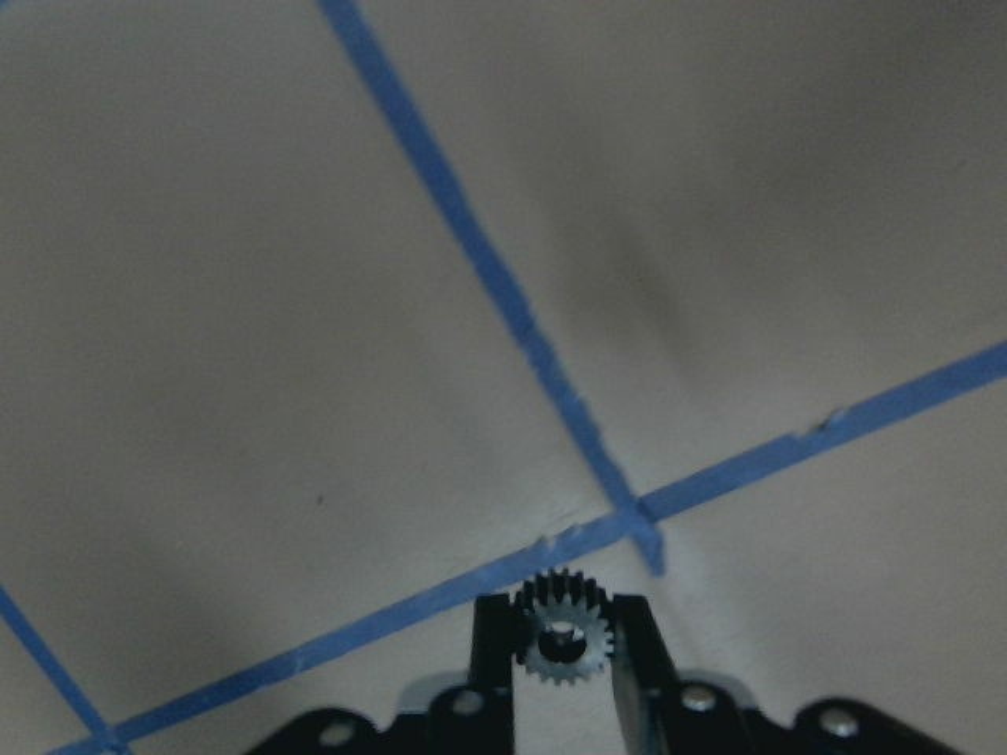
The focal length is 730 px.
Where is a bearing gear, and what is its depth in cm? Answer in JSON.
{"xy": [568, 636], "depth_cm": 14.4}
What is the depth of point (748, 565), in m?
0.23
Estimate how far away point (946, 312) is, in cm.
19.9
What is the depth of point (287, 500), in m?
0.25
